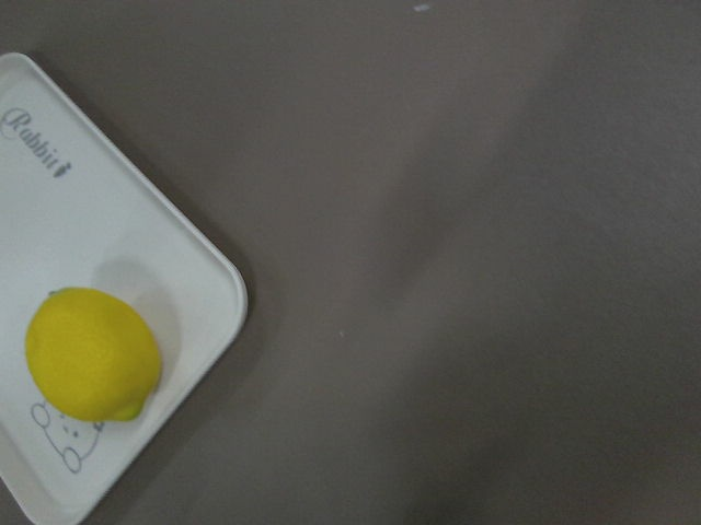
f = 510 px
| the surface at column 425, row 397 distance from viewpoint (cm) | 27.6 |
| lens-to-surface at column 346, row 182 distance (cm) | 30.2 |
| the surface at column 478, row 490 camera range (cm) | 26.2 |
